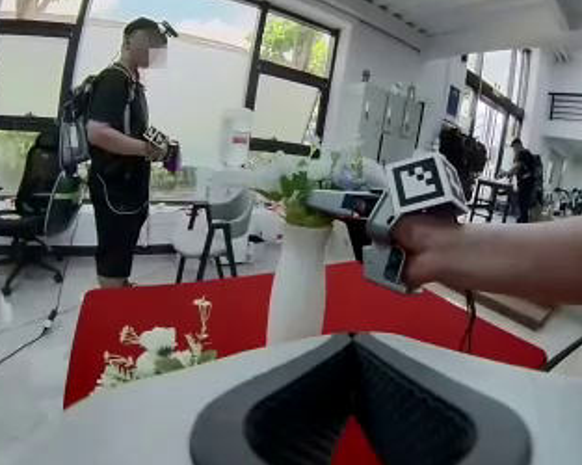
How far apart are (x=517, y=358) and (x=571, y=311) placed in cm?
259.0

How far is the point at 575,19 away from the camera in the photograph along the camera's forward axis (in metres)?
1.27

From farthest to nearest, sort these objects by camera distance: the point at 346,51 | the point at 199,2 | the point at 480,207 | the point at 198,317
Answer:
1. the point at 480,207
2. the point at 346,51
3. the point at 199,2
4. the point at 198,317

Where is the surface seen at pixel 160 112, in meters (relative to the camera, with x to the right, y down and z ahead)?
(-1.300, -1.118, 2.558)

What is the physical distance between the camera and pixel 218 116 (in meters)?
2.78

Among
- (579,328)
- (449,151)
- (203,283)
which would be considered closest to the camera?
(203,283)

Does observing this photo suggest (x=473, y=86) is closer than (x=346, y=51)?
No

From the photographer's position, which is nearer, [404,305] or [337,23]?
[404,305]

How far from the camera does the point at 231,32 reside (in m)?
2.52

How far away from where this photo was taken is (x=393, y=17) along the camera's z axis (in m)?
2.64

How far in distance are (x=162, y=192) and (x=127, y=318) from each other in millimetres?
2602

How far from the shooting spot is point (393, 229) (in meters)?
0.29

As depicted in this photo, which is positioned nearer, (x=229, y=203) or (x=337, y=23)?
(x=229, y=203)

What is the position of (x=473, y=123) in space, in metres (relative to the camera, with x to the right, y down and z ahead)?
(2.945, -1.771, 3.743)

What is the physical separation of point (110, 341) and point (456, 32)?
406.1 centimetres

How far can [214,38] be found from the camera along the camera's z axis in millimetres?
2485

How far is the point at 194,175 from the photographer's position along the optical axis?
2.93m

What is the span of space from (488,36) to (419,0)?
895 mm

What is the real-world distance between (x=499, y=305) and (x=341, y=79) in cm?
283.8

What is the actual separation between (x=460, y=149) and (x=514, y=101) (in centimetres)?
201.9

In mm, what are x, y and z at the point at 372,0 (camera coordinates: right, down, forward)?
(810, -2609, 2444)

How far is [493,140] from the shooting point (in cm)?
382.4

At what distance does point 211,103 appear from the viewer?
2.71 metres
